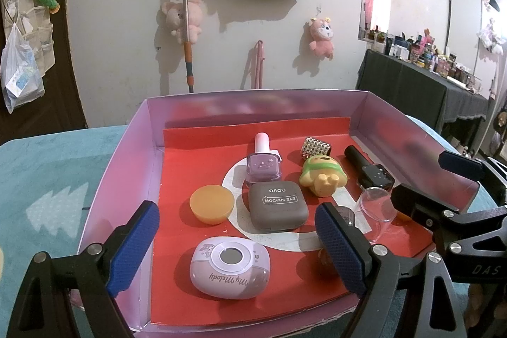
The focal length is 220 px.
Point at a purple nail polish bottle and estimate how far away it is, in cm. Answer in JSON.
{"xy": [264, 165], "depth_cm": 21.1}
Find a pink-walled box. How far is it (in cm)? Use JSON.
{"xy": [391, 137], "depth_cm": 24.2}
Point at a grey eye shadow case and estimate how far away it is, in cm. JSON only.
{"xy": [277, 203], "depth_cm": 17.1}
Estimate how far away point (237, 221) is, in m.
0.179
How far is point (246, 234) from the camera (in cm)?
16.7
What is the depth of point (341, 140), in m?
0.277
